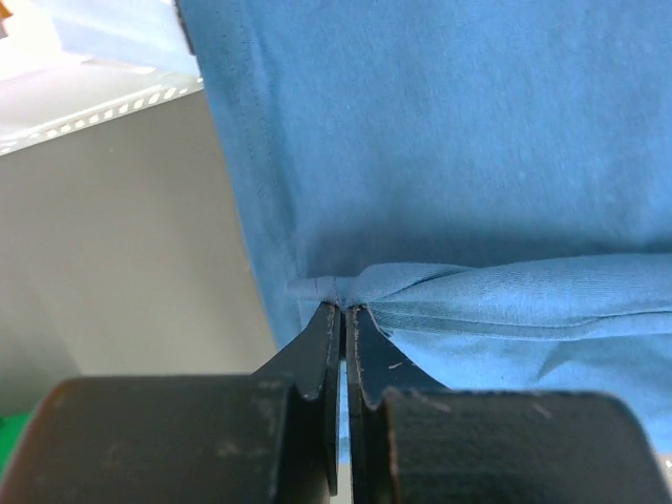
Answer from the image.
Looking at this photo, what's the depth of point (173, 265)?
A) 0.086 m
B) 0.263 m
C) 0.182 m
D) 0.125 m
C
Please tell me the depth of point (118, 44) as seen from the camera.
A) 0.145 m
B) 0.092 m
B
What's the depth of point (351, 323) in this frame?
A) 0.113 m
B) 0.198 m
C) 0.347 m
A
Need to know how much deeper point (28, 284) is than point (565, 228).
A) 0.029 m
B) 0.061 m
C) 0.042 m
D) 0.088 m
A
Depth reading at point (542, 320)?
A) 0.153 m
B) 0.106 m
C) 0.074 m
A
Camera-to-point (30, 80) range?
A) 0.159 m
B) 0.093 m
B
